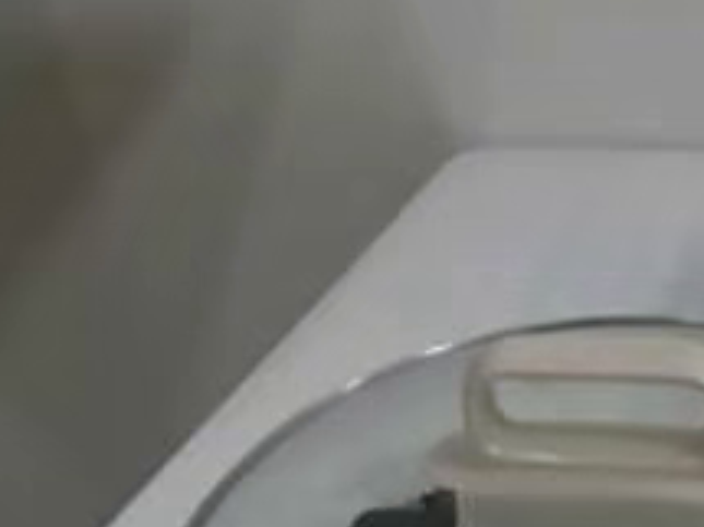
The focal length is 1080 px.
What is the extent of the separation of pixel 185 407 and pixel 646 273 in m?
0.499

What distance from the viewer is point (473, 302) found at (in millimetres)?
516

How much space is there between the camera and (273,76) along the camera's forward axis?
0.770 meters

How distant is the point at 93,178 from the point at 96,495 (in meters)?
0.297

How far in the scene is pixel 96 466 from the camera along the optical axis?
983 mm

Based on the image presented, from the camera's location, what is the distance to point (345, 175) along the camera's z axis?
0.780 meters

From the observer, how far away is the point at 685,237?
54.6cm

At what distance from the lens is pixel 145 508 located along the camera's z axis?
41.3 centimetres

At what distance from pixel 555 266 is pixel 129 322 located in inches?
17.87

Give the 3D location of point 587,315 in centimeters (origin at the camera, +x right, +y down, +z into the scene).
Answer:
(10.8, 2.4, 48.7)

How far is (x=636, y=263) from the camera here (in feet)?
1.726

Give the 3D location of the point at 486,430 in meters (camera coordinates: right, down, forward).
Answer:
(0.044, 0.054, 0.351)

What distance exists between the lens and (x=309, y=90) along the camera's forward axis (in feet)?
2.505

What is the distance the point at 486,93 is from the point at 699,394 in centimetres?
41.7

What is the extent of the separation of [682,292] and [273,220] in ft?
1.274

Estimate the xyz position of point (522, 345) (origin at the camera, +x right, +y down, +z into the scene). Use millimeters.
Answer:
(53, 26, 334)

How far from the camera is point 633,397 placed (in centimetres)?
34.4
